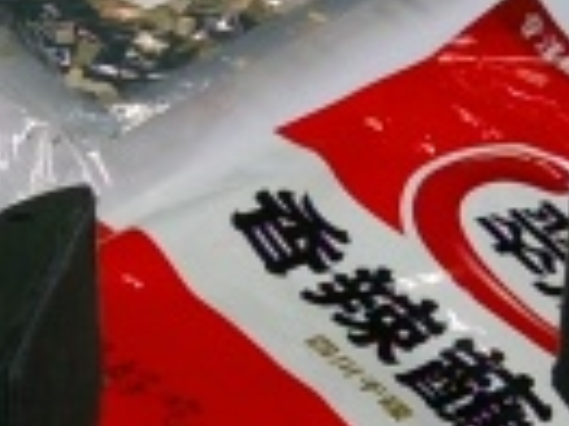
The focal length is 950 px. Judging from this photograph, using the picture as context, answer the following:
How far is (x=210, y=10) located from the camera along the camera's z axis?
0.278m

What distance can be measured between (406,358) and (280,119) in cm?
8.7

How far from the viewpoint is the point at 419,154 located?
25.4 centimetres

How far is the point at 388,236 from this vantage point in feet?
0.754

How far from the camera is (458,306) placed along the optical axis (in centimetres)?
21.5

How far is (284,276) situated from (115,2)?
109mm

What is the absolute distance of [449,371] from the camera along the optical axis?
199 millimetres

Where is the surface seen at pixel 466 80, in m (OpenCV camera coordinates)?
(0.054, -0.039, 0.282)

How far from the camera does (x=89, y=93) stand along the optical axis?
0.250 metres

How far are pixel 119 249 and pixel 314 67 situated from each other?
99 millimetres

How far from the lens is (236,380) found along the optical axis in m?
0.176

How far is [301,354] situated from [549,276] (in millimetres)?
71

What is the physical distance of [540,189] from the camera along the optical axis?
24.9 centimetres

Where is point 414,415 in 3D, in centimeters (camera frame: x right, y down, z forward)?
(2.5, 3.9, 18.3)

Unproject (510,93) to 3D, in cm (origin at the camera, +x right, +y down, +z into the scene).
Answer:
(6.6, -3.5, 27.9)

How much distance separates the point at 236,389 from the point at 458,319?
0.061 m

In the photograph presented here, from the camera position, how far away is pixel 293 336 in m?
0.194

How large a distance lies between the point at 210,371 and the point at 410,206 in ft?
0.274
